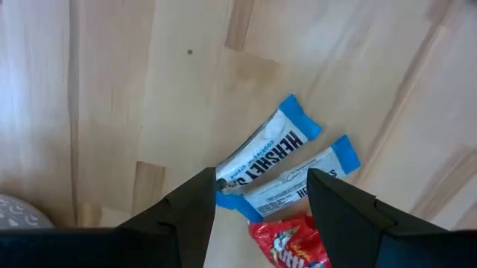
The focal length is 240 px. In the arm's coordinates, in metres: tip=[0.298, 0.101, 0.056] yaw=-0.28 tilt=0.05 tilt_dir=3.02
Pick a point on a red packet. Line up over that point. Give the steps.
Red packet: pixel (294, 246)
Where the gripper would land: (260, 139)
Error right in the picture ≈ 0.028 m
Error up in the picture ≈ -0.087 m
Picture right, in the arm's axes = (cos(yaw), sin(yaw)) = (cos(-0.28), sin(-0.28)) = (0.961, -0.276)
Picture up, in the arm's axes = (-sin(yaw), cos(yaw)) = (0.276, 0.961)
Move = error right × picture right + error up × picture up = 0.028 × (0.961, -0.276) + (-0.087) × (0.276, 0.961) = (0.003, -0.091) m
New position = tip + move = (0.298, 0.101) + (0.003, -0.091) = (0.301, 0.010) m
Distance to move = √(0.003² + (-0.091)²) = 0.091 m
Lined up already (within 0.02 m)? 0.091 ≥ 0.02, so no
